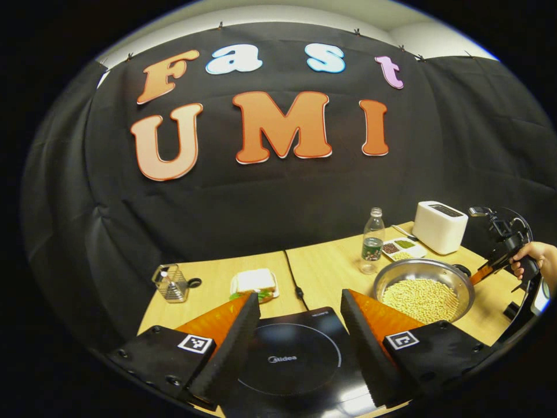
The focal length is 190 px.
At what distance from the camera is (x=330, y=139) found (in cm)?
60.7

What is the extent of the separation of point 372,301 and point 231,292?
1.404ft

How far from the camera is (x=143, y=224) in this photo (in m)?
0.617

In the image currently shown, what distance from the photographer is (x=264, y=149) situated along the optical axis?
0.584m

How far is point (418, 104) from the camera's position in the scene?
600 millimetres

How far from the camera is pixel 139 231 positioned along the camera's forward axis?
24.25 inches

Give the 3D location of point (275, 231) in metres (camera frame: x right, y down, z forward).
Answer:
(-0.013, 0.100, 0.709)

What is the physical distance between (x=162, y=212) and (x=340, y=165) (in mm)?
704

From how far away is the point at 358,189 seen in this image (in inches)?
27.71

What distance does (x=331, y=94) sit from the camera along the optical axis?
21.32 inches

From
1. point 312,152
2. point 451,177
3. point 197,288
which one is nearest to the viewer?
point 197,288

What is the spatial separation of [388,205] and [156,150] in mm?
993

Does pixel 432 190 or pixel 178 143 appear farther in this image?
pixel 432 190

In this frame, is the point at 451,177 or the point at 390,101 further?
the point at 451,177

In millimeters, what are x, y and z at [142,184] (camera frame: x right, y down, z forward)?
(-507, -104, 548)

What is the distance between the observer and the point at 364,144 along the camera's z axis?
636 mm

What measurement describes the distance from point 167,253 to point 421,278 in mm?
936

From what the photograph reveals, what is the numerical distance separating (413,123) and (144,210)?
1.267 m

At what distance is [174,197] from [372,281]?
0.717 meters

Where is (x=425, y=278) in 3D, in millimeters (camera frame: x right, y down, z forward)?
(385, 210, 344)

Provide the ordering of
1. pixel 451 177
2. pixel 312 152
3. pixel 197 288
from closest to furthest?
1. pixel 197 288
2. pixel 312 152
3. pixel 451 177

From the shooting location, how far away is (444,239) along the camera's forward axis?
0.429 metres
